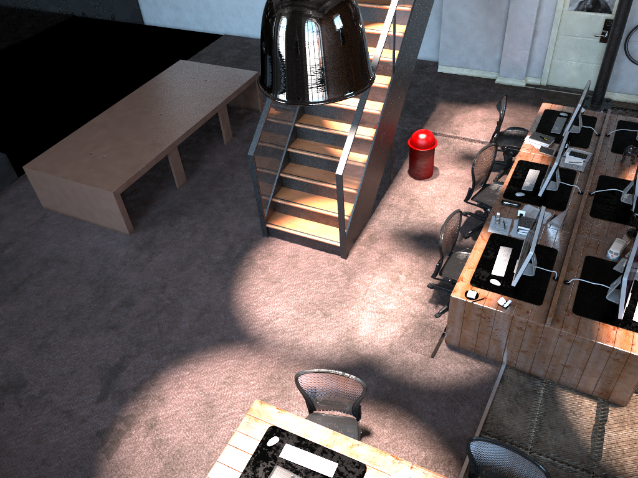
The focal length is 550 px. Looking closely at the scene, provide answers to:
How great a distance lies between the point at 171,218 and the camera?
25.3 feet

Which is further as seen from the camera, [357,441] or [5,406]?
[5,406]

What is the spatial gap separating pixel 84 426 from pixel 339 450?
8.86 feet

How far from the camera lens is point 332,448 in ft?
13.9

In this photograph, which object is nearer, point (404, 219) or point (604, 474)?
point (604, 474)

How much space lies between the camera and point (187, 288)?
6674mm

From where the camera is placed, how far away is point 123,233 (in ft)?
24.8

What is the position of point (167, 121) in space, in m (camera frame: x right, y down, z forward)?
(-2.28, -1.78, 8.32)

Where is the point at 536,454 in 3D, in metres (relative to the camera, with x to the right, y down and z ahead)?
(1.91, 1.89, 4.86)

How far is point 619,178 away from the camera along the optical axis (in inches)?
255

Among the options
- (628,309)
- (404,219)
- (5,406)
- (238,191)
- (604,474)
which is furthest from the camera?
(238,191)

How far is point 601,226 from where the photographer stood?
5904mm

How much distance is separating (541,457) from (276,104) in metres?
4.70

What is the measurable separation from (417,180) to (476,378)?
11.1 feet

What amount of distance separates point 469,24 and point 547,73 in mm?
1621

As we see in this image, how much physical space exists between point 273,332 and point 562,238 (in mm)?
3244

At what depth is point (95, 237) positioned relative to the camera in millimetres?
7525

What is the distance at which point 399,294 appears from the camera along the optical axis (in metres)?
6.38

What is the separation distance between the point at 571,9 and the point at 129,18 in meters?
9.68

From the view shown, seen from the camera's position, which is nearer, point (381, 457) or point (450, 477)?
point (381, 457)

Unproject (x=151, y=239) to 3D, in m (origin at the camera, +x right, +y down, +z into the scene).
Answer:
(-2.24, 0.01, 7.41)

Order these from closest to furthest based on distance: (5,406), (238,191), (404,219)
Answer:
1. (5,406)
2. (404,219)
3. (238,191)

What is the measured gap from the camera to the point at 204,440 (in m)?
5.18
